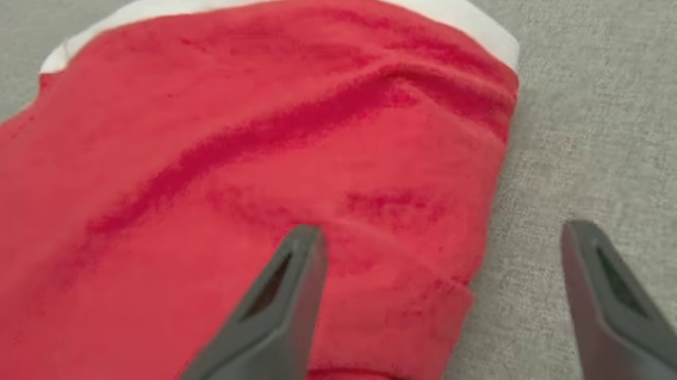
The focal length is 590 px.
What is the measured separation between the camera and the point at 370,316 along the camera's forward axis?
0.120 metres

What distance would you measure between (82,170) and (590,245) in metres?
0.129

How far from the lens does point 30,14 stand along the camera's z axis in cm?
38.8

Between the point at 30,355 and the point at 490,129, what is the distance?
0.125 metres

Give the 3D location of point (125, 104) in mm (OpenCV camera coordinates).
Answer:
(-59, -24, 176)

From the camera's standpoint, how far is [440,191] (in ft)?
0.460

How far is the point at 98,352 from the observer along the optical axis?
0.425ft

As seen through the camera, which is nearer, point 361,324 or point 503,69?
point 361,324

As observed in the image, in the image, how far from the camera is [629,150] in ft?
0.554

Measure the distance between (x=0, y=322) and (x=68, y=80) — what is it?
0.080 metres

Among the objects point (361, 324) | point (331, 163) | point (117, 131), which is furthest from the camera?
point (117, 131)

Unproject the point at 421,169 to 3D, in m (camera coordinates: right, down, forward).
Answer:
(0.020, -0.005, 0.141)

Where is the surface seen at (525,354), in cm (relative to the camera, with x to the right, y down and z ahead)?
(4.6, 4.0, 13.9)

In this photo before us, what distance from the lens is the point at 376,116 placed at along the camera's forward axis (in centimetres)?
15.1

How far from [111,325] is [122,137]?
0.056 meters

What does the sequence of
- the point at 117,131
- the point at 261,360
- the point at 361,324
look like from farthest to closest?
the point at 117,131 > the point at 361,324 > the point at 261,360

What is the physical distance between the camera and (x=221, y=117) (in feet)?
0.514

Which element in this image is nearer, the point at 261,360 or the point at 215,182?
the point at 261,360

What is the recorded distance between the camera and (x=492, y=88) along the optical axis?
0.162 metres

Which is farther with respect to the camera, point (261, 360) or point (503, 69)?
point (503, 69)

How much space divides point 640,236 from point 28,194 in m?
0.162

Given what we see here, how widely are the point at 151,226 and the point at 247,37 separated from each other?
0.060 metres

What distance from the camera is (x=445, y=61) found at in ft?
0.524
